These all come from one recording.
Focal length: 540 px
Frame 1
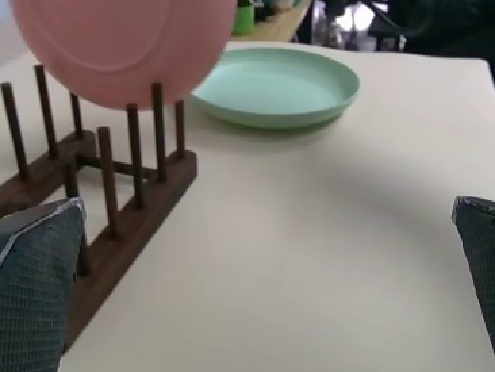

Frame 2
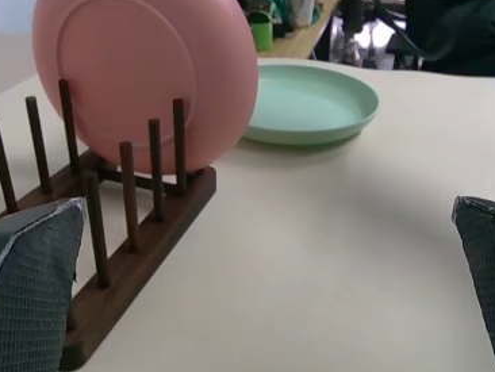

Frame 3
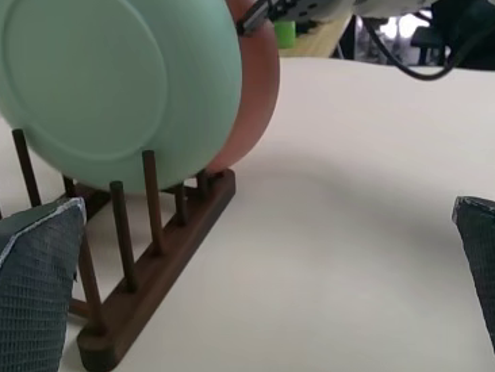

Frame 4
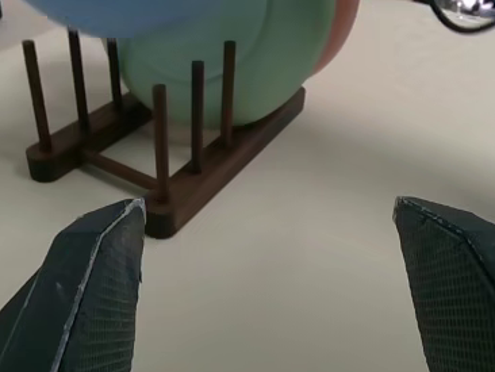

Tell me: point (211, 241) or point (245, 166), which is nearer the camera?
Point (211, 241).
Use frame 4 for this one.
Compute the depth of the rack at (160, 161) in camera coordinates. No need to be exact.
30 cm.
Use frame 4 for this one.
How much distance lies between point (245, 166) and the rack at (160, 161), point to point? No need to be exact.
8 cm.
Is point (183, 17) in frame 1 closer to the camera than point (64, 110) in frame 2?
Yes.
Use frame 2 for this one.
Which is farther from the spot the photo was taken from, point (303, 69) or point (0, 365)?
Point (303, 69).
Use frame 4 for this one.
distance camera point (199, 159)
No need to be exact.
34 cm.
